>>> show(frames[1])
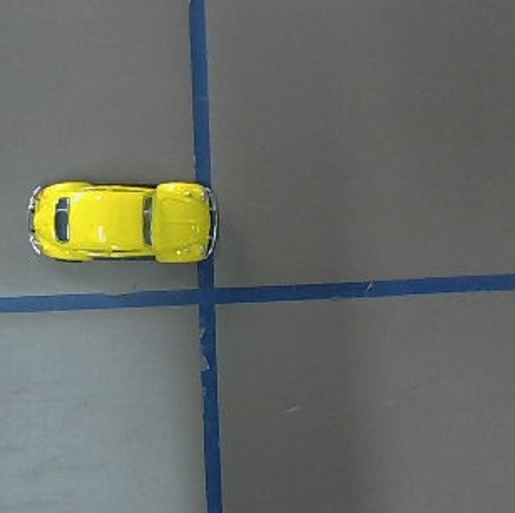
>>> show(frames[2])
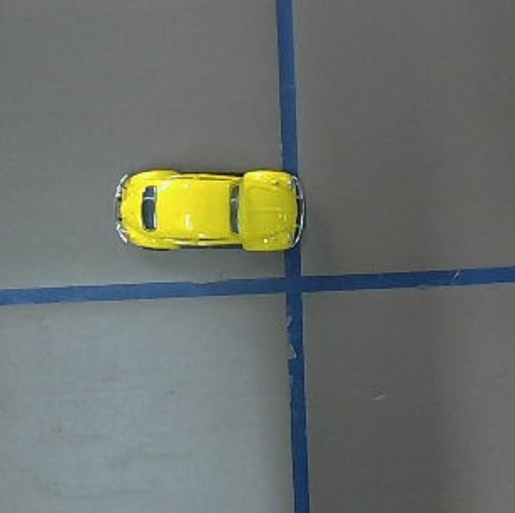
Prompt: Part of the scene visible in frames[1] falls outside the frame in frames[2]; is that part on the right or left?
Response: right

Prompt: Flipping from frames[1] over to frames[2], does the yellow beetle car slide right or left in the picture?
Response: right

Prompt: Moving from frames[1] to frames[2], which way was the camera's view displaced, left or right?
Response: left

